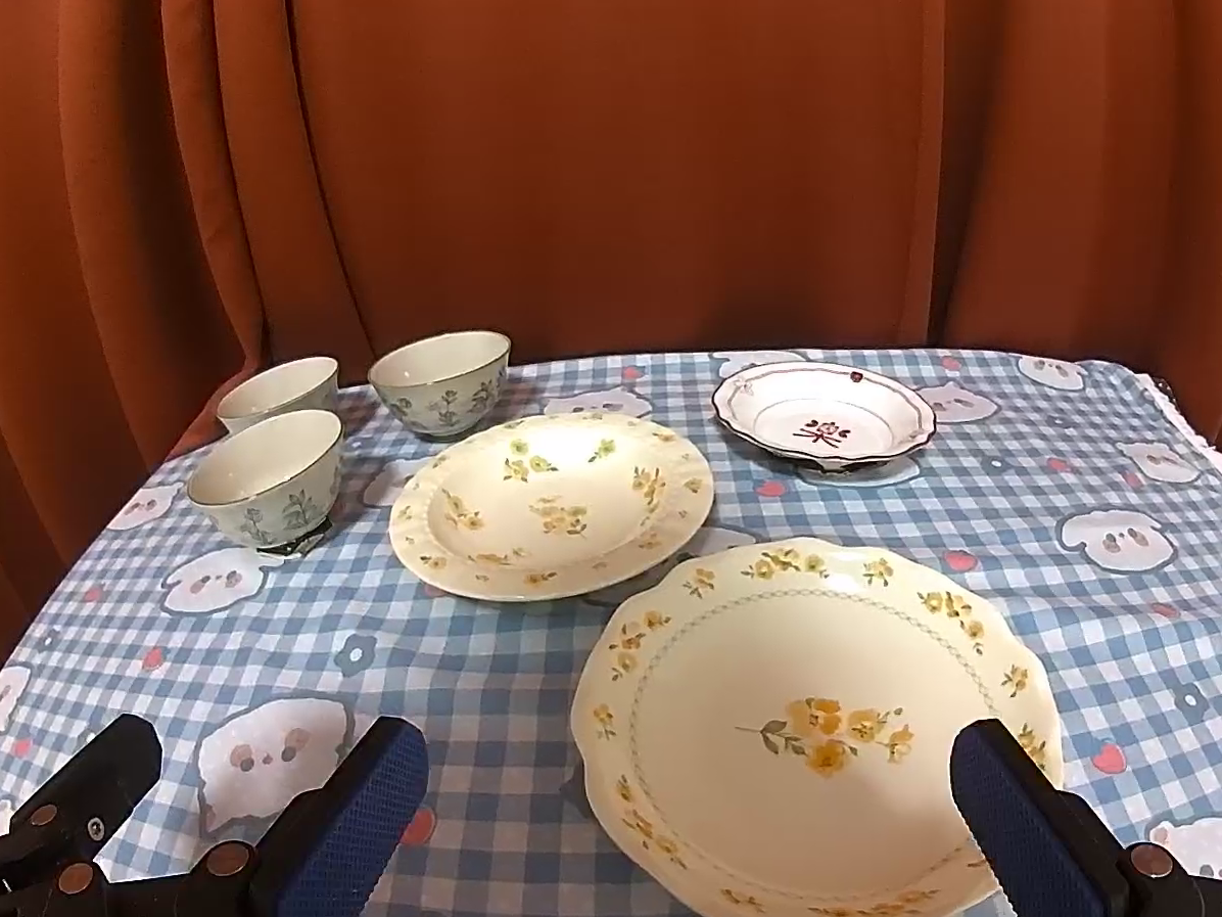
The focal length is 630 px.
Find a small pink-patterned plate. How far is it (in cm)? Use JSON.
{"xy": [837, 417], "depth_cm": 52.5}
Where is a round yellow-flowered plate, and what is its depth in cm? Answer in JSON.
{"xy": [769, 713], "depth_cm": 28.9}
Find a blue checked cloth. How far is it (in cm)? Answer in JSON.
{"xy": [1178, 731], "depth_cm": 26.5}
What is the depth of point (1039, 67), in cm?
43.4
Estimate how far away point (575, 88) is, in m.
0.456
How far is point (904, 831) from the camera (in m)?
0.237
